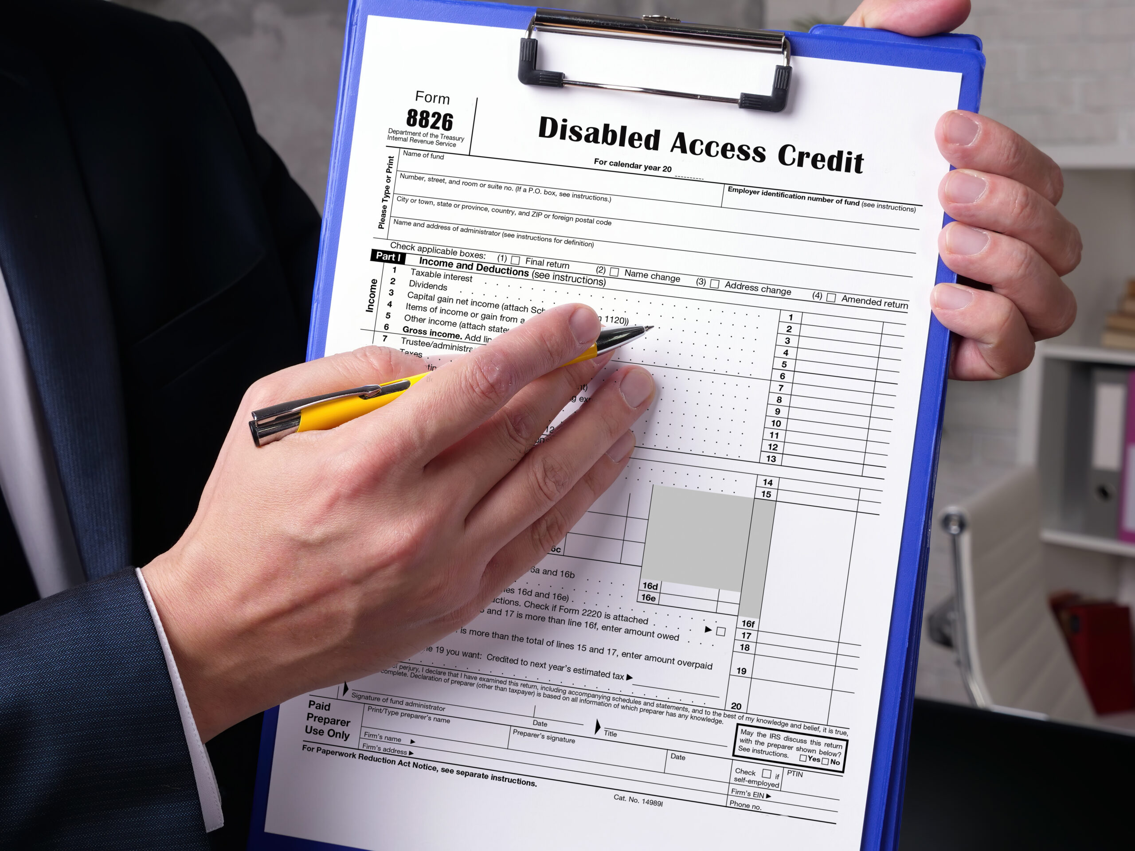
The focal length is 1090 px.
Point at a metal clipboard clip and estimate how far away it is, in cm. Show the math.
Pixel: (657, 34)
Edges: (521, 39), (791, 68)
Apparent size = sqrt((791 - 521)**2 + (68 - 39)**2) = 272 px
Actual size ~ 9.7 cm
Distance = focal length * actual size / apparent size = 1090 * 9.7 / 272 = 38.9 cm
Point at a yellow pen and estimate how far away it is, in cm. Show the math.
Pixel: (381, 396)
Edges: (248, 427), (651, 328)
Apparent size = sqrt((651 - 248)**2 + (427 - 328)**2) = 415 px
Actual size ~ 13.8 cm
Distance = focal length * actual size / apparent size = 1090 * 13.8 / 415 = 36.2 cm
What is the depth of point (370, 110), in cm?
40.2
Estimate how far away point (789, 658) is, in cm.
39.7
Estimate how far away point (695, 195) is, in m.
0.395
